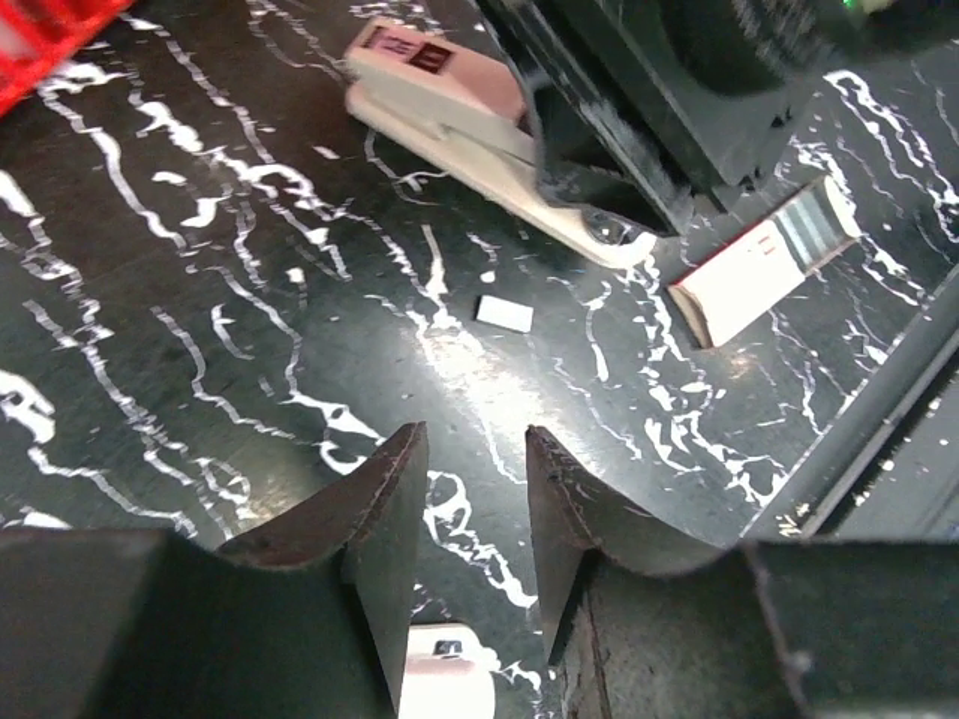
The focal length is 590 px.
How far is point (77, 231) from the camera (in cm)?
24.7
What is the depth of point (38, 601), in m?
0.032
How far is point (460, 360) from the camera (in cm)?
28.3
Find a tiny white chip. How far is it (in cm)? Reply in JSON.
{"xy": [501, 313], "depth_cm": 28.3}
